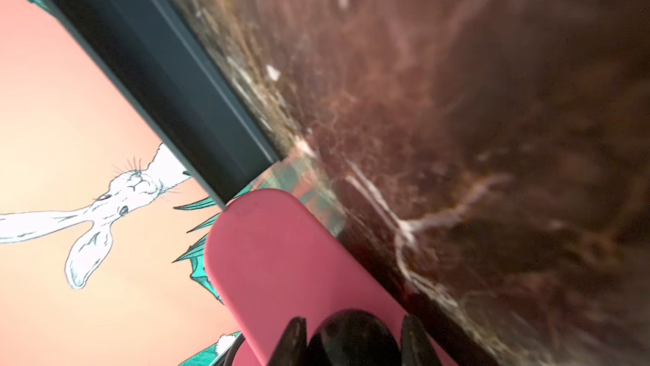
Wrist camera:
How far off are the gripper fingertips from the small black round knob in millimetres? About 18mm.
